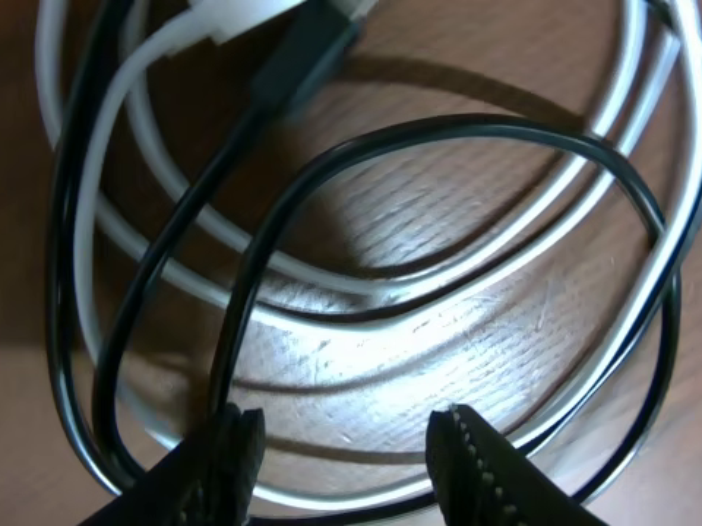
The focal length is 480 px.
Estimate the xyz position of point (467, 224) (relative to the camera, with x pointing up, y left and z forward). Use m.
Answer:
(0.009, -0.027, 0.112)

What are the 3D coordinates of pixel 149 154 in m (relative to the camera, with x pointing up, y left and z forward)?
(0.021, 0.039, 0.091)

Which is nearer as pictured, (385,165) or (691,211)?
(385,165)

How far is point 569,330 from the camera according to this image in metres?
0.13

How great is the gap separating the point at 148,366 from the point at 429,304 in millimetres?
68

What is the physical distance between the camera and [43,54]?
0.267 ft

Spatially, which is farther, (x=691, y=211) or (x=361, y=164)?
(x=691, y=211)

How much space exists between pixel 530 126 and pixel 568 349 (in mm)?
67

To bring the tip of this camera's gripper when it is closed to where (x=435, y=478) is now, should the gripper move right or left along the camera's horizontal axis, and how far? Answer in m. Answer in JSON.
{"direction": "right", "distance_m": 0.019}

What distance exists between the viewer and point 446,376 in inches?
5.06

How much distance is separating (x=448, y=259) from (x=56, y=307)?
0.285ft

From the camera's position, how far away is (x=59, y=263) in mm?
94

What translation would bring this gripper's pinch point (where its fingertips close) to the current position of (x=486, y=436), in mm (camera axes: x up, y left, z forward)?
(6, -24, -18)

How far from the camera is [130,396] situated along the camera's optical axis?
0.11 meters

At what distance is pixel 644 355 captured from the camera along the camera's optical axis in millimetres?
142

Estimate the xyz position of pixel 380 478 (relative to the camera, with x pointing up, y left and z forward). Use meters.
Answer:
(-0.063, -0.009, 0.139)

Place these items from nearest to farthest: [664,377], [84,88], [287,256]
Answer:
[84,88] < [287,256] < [664,377]

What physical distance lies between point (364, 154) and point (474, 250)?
0.04 meters

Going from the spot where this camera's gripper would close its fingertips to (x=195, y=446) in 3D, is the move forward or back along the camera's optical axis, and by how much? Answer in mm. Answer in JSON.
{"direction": "back", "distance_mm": 22}

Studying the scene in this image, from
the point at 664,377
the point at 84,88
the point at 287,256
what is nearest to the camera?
the point at 84,88

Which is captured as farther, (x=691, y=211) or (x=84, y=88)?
(x=691, y=211)

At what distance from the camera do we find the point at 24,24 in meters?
0.08

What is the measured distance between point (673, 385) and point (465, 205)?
0.330 ft

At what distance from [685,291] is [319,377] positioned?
0.350 feet

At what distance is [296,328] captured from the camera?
11.2 cm

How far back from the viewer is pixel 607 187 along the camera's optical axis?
0.378 ft

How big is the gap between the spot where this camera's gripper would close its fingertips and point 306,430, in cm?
3.4
